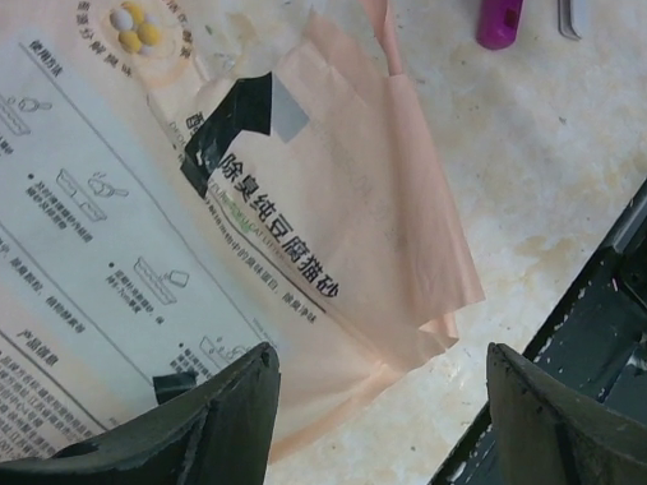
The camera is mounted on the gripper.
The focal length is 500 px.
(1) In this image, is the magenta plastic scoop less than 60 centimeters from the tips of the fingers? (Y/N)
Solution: Y
